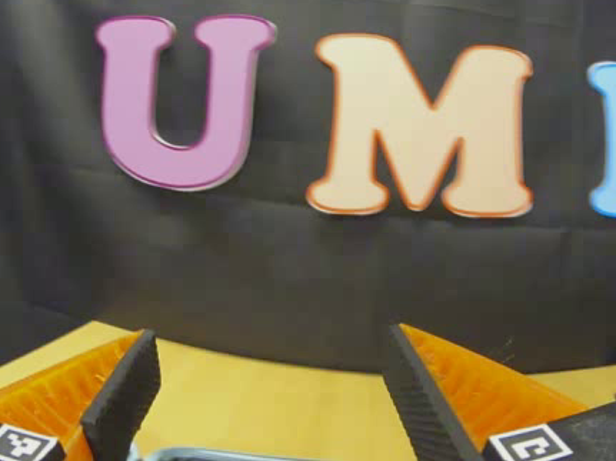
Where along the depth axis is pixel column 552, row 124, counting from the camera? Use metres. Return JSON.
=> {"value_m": 0.49}
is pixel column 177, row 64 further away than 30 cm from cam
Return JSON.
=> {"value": true}
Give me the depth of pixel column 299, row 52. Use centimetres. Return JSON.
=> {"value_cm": 48}
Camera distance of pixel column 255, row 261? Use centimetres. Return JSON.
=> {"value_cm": 56}
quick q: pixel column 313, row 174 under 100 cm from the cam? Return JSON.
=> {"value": true}
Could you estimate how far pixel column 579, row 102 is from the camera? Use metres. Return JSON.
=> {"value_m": 0.47}
